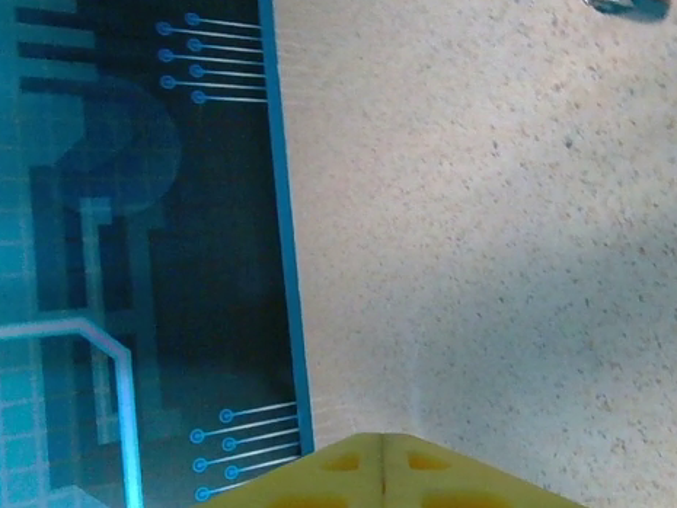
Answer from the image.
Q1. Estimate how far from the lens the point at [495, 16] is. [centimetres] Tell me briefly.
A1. Estimated at 37.2 centimetres.

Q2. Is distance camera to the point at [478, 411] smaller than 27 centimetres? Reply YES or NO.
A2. NO

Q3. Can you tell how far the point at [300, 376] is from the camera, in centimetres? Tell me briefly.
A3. The point at [300, 376] sits about 77.7 centimetres away.

